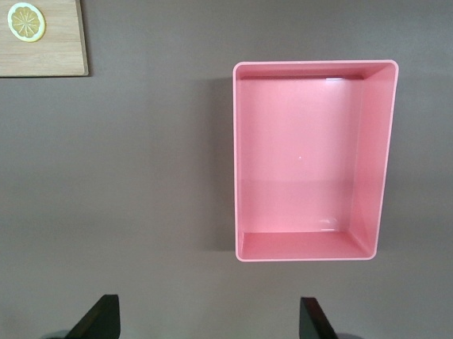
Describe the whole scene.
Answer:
A grey surface is seen from above, with an empty, shiny pink bin on the right. At the top left is part of a pale wooden board with a round citrus slice on it. Two dark gripper fingers poke in at the bottom edge.
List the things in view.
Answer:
A pink bin, a wooden board, a citrus slice and two dark gripper fingers are in view.
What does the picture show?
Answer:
An empty pink rectangular bin sits on a grey surface, with a light wooden board and a lemon slice in the corner.
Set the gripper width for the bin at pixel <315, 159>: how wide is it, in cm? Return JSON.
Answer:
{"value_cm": 25.8}
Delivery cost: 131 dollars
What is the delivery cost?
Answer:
The delivery cost is 131 dollars.
